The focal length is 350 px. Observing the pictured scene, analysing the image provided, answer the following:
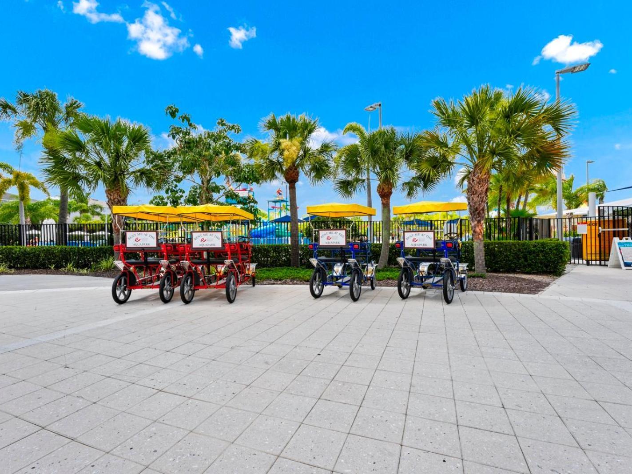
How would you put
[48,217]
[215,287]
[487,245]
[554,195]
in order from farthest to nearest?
[48,217], [554,195], [487,245], [215,287]

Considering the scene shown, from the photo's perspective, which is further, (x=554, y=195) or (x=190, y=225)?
(x=554, y=195)

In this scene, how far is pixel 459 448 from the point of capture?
7.43ft

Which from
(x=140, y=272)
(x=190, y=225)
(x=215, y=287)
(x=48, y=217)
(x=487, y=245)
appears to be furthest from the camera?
(x=48, y=217)

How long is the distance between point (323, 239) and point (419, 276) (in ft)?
7.69

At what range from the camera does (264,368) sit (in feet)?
11.9

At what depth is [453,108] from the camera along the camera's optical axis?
395 inches

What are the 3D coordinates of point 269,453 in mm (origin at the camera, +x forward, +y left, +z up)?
(2227, 295, -1378)

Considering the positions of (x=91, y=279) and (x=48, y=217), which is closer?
(x=91, y=279)

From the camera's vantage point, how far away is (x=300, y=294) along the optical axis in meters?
8.23

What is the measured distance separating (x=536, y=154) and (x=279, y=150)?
788 centimetres

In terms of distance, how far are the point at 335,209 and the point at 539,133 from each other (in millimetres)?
5877

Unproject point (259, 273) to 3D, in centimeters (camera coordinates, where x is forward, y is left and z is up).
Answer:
(1155, 187, -122)

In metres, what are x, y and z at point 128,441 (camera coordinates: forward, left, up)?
(2.38, 1.28, -1.39)

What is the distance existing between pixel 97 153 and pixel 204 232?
7070mm

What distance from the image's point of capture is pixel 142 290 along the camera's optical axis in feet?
29.9

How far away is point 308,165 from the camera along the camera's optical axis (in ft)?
41.7

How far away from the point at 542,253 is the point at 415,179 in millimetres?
4672

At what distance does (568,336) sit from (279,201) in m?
27.2

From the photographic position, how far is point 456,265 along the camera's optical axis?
7.47 m

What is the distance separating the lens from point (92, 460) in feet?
7.15

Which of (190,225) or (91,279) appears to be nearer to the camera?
(91,279)

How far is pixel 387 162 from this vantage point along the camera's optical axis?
11.4 metres
